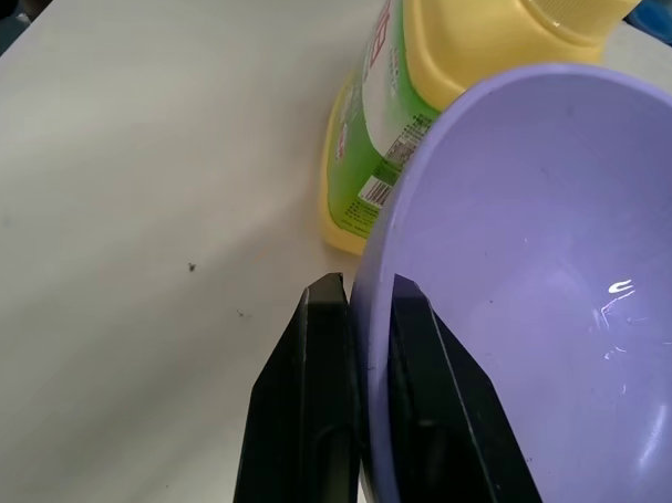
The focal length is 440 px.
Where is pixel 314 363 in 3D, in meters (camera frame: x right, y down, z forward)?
(-0.003, 0.016, 0.063)

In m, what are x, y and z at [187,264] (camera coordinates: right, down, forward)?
(-0.087, 0.008, 0.258)

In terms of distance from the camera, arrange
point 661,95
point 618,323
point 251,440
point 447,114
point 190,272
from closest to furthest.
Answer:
point 251,440 < point 447,114 < point 661,95 < point 618,323 < point 190,272

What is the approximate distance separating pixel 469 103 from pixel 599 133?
0.191ft

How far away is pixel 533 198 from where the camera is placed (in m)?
0.131

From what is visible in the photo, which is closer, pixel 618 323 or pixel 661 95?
pixel 661 95

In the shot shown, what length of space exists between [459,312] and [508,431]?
70 mm

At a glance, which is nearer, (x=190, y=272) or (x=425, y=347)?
(x=425, y=347)

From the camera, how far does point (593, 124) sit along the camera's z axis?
0.383 ft

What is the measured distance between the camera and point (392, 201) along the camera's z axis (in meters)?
0.077

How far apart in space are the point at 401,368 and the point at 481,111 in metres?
0.060

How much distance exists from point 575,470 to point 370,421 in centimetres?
10.3

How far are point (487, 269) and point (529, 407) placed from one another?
43 mm

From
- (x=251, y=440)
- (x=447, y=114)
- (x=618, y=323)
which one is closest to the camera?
(x=251, y=440)

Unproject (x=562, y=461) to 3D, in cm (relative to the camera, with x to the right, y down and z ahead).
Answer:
(6.8, 6.3, 13.1)

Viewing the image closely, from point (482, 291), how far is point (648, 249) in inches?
2.26

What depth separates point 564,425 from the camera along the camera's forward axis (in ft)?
0.435

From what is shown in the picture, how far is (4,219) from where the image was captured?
0.794 feet

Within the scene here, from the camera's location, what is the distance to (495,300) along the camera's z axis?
13.4 cm

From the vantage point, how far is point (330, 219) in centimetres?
26.3

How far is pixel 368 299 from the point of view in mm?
72

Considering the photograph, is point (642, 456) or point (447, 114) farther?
point (642, 456)

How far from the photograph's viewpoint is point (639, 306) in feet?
0.467
